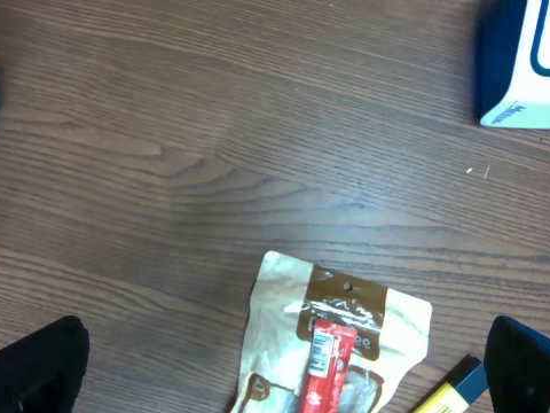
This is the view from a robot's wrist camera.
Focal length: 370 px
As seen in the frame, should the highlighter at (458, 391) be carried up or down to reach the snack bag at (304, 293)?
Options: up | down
up
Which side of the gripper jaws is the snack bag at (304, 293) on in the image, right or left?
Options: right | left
right
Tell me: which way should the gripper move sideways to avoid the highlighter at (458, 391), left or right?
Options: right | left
left
